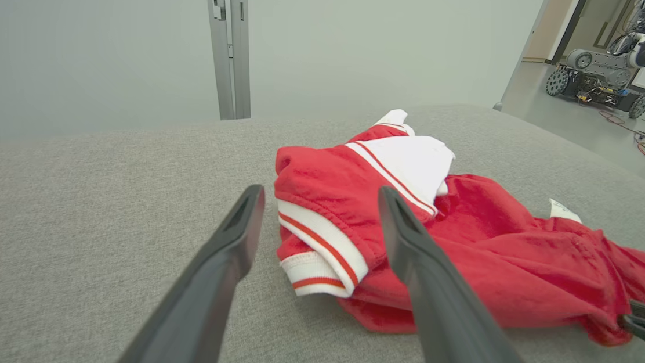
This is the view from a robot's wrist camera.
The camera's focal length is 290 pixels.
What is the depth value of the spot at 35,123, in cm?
54.2 centimeters

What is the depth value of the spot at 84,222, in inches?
8.4 inches

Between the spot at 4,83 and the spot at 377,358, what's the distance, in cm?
77.7 centimeters

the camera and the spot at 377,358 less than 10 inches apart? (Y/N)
Y

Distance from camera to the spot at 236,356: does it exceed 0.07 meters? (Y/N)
Y

